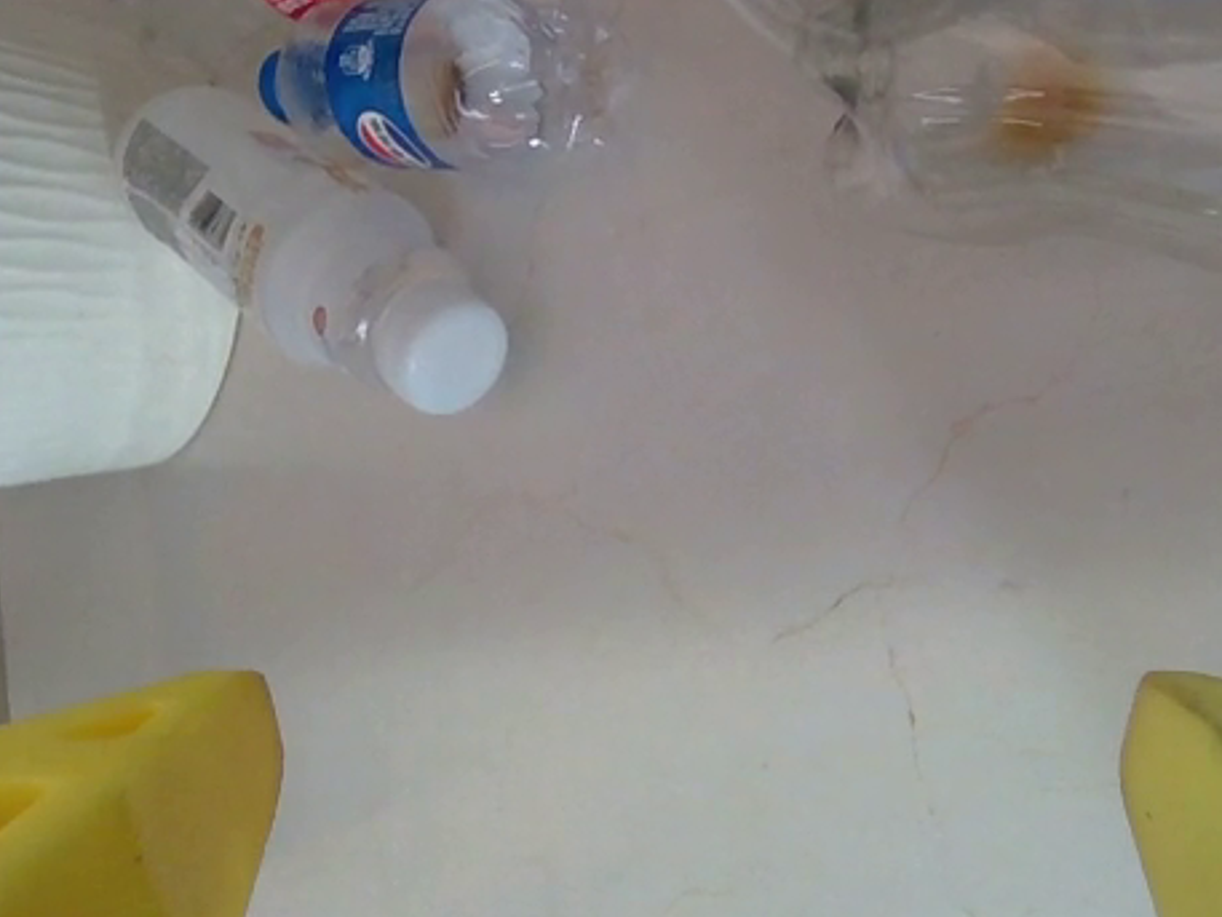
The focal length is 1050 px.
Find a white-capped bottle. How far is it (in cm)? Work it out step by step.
Location: (348, 287)
Edge pixels: (264, 332), (359, 180)
Apparent span = √((359 - 264)² + (332 - 180)²) = 179 px
Physical span ≈ 6.1 cm
Distance = focal length × physical span / apparent span = 1050 × 6.1 / 179 = 35.8 cm
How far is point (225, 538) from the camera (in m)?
0.497
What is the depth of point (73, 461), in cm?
49.0
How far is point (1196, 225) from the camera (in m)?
0.182
